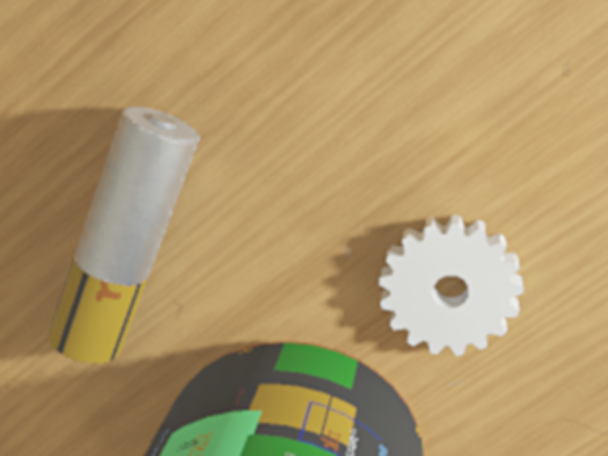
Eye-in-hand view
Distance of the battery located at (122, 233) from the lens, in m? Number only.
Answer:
0.219
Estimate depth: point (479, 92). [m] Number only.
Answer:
0.211
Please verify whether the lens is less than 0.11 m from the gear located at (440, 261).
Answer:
No.
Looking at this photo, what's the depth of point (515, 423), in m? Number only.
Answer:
0.240
